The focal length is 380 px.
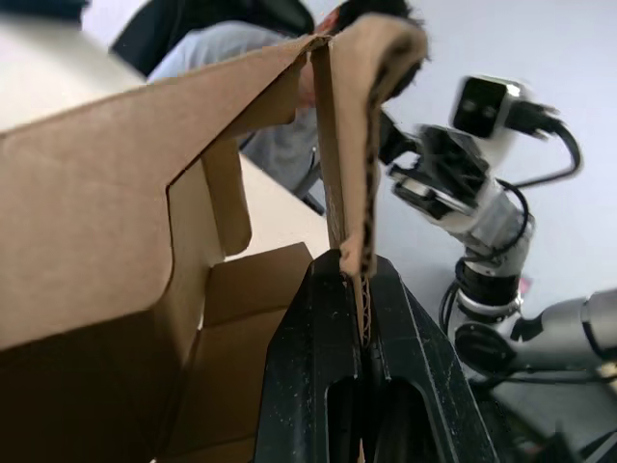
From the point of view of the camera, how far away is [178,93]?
60 millimetres

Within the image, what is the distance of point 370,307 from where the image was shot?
6.8 centimetres

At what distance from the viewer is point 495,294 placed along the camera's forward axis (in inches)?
15.02

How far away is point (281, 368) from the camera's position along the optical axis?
6.0cm

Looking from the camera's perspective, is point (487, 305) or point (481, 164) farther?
point (487, 305)

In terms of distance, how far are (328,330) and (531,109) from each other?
26.0 centimetres

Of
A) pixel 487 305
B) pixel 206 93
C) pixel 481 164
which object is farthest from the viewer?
pixel 487 305

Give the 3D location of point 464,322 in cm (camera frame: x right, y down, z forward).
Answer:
(17.1, 10.4, 41.4)

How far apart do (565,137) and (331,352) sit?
26.4 cm

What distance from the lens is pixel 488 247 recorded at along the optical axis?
33.7cm

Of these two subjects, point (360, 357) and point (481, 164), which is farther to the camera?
point (481, 164)

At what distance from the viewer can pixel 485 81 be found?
0.27 m

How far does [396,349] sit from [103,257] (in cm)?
4.7

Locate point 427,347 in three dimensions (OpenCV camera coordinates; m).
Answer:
(0.019, 0.020, 0.062)

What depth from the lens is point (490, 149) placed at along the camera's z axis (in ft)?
0.89

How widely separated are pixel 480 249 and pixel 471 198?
89 mm

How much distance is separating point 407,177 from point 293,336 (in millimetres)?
236

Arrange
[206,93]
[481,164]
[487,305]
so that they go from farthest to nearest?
[487,305], [481,164], [206,93]

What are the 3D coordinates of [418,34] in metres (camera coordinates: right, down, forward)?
(0.018, -0.032, 0.062)

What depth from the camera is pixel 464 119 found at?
0.28 metres

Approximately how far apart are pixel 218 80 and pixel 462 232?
0.937ft

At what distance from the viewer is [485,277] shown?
1.222 ft
